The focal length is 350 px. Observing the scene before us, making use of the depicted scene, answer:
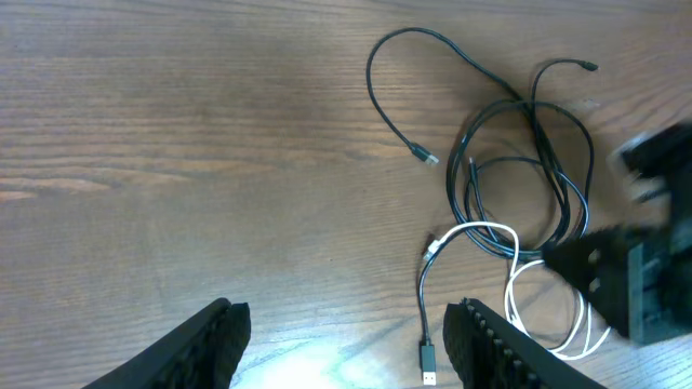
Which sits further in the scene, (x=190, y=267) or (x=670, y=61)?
(x=670, y=61)

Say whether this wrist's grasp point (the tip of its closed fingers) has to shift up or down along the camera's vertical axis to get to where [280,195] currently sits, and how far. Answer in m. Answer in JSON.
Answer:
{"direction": "up", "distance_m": 0.034}

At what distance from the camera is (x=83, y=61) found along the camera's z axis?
1.171 feet

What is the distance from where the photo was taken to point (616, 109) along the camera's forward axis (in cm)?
51.5

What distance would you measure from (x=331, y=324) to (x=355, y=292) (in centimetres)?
4.1

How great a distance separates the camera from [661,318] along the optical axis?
209 mm

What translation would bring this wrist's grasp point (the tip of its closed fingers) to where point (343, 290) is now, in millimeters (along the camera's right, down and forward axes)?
(-5, 67, 277)

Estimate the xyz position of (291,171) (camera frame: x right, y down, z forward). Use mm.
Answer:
(-63, -26, 384)

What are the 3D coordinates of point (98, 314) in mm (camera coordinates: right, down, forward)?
(-228, 110, 317)

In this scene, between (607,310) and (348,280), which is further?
(348,280)

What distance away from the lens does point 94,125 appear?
1.139 ft

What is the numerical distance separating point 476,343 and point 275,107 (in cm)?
35.5

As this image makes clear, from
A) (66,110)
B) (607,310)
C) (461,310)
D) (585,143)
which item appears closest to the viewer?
(461,310)

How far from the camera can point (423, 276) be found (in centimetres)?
38.7

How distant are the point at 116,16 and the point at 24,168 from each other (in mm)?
181

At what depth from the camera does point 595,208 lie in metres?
0.469

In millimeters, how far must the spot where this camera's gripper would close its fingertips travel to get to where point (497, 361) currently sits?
39

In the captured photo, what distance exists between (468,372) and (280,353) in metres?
0.296

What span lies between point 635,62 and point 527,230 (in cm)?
35.5

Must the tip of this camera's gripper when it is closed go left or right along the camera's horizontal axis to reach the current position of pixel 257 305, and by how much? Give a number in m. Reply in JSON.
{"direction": "left", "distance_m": 0.090}

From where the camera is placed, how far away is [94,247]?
0.327m

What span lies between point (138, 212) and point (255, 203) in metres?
0.111

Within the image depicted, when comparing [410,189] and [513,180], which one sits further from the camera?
[513,180]

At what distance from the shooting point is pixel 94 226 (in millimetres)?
330

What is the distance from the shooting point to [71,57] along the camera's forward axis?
35.5 cm

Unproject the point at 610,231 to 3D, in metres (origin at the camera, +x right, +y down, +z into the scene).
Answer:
(0.169, 0.024, 0.225)

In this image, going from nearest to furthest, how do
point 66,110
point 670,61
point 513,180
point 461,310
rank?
1. point 461,310
2. point 66,110
3. point 513,180
4. point 670,61
